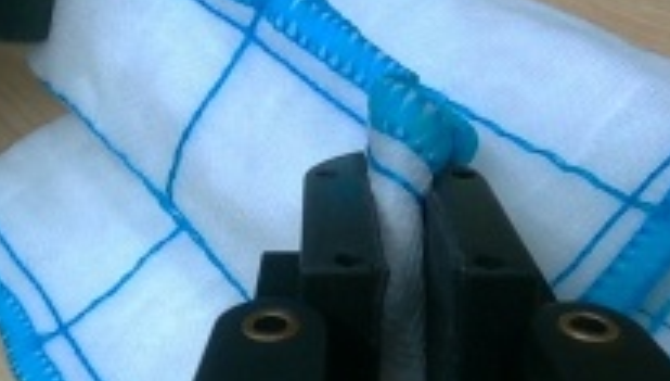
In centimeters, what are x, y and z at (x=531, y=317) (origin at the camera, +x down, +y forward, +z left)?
(1.3, 7.4, -2.0)

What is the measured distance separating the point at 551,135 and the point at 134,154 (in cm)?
7.9

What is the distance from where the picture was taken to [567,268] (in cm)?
10.9

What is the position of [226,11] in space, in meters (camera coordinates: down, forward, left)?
(-0.033, 0.131, 0.020)

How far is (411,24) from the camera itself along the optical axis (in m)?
0.14

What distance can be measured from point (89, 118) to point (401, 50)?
0.226ft

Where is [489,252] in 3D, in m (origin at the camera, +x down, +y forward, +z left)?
(0.007, 0.078, -0.017)

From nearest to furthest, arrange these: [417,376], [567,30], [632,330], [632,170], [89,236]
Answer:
[632,330] < [417,376] < [632,170] < [567,30] < [89,236]

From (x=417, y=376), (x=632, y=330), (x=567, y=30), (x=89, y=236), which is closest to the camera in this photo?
(x=632, y=330)

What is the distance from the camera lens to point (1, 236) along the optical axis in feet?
0.53

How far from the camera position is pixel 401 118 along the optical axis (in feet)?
0.32

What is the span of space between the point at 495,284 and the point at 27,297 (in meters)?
0.12

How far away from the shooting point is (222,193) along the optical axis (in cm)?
11.3

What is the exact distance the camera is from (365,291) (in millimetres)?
75

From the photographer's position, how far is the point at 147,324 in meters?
0.14

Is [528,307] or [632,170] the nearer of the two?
[528,307]

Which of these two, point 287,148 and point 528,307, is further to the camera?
point 287,148

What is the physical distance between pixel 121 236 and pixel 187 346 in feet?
0.11

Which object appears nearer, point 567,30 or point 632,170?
point 632,170

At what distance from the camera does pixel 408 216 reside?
0.10 meters

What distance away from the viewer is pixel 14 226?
16.1 cm

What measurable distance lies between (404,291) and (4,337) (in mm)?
99

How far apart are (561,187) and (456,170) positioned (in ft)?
0.10
